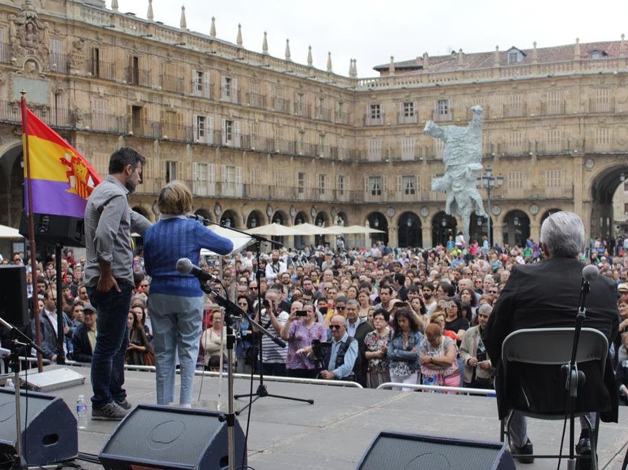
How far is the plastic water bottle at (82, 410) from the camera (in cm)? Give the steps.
Edge pixels: (81, 394), (82, 429)
Real size ≈ 25.2 cm
Size in pixels = √((82 − 81)² + (429 − 394)²) = 35 px
Focal length ≈ 860 px
Distance = focal length × real size / size in pixels = 860 × 25.2 / 35 = 619.2 cm
